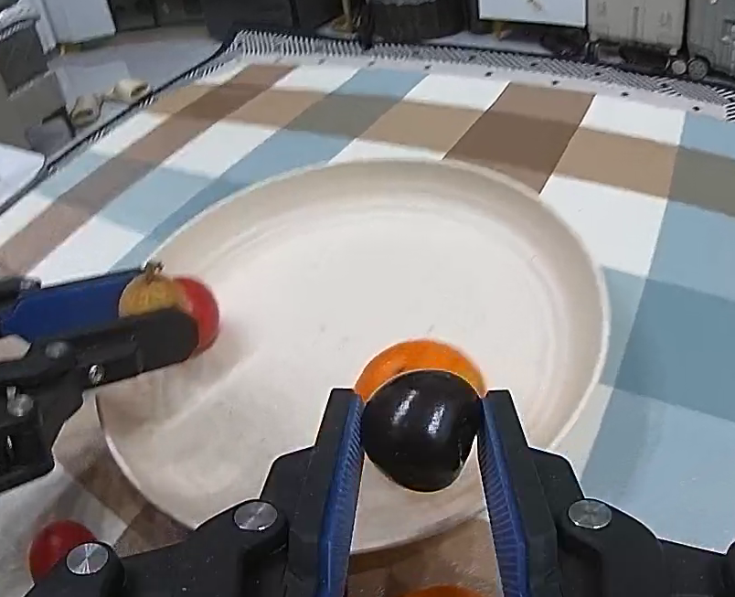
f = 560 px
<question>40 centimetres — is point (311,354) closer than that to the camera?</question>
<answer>Yes</answer>
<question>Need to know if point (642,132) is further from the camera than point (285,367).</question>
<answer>Yes</answer>
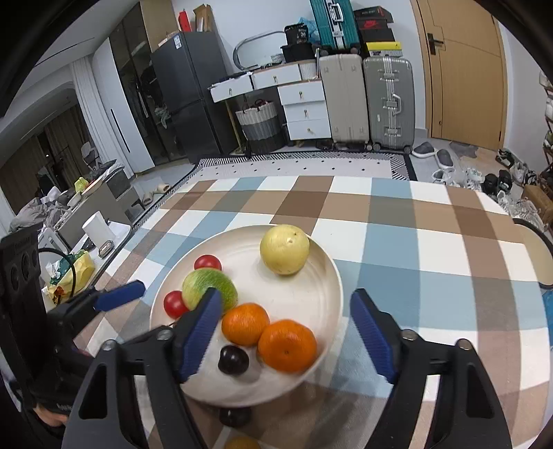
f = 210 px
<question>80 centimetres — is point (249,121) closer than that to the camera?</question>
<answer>No</answer>
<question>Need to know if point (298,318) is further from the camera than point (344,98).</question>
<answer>No</answer>
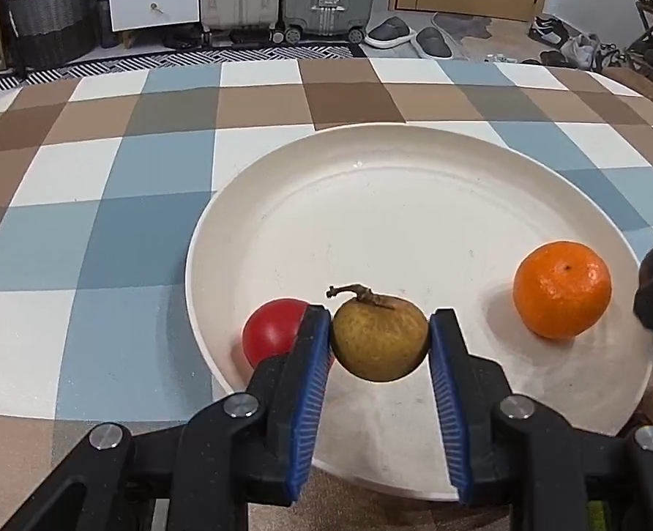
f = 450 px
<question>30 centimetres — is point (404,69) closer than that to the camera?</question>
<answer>No</answer>
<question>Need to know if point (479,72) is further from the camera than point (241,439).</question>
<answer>Yes</answer>
